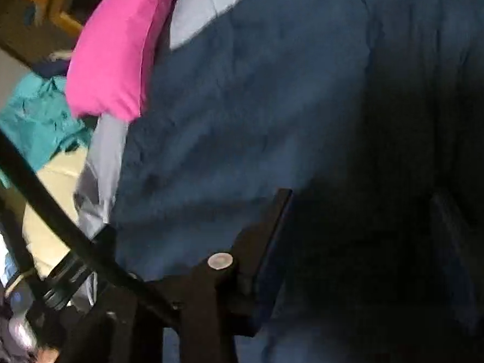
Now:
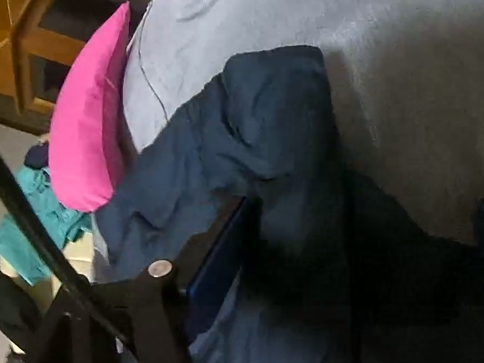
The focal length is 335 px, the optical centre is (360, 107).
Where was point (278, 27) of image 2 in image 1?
out of view
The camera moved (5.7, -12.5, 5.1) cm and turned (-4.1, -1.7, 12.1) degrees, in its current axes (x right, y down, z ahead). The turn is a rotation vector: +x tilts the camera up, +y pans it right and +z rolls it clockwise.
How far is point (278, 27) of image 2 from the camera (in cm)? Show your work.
In image 1: out of view, so can't triangulate
Depth by eye ~ 23.1 cm
